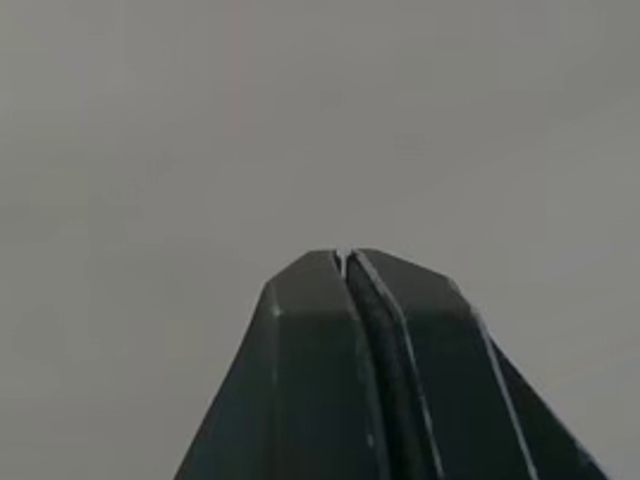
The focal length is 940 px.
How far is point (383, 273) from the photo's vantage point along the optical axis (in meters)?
0.08

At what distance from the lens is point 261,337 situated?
0.07 metres

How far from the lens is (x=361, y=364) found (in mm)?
70

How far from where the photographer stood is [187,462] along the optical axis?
0.07m

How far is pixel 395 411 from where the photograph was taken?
0.221 ft

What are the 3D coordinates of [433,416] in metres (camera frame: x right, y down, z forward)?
(0.008, 0.012, 0.066)

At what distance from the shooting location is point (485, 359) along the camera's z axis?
0.07 m

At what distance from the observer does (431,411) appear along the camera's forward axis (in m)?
0.07

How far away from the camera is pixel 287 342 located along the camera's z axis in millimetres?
71

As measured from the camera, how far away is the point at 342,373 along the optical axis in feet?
0.23
